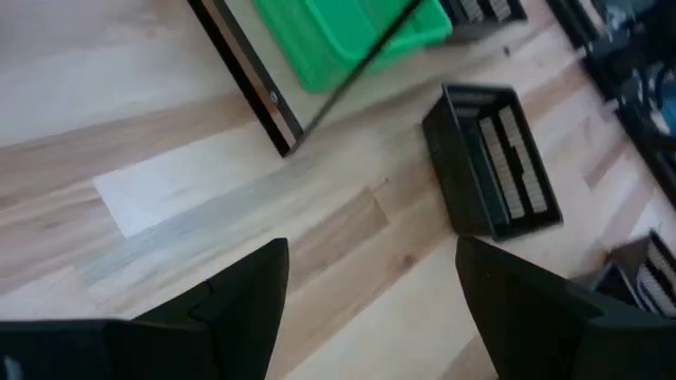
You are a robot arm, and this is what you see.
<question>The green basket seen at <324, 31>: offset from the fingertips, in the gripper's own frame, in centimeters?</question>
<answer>left: 2.0 centimeters, up: 7.6 centimeters, forward: 11.8 centimeters</answer>
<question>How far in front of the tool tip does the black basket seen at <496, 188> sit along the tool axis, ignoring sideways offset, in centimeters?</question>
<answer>28.0 centimeters</answer>
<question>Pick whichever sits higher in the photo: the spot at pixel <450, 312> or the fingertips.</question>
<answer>the fingertips</answer>
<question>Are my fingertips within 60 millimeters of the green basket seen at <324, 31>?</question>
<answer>no</answer>
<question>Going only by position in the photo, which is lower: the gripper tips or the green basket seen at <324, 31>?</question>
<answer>the gripper tips</answer>
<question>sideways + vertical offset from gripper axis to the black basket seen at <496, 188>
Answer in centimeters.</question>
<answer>right: 17.0 centimeters, down: 7.5 centimeters</answer>
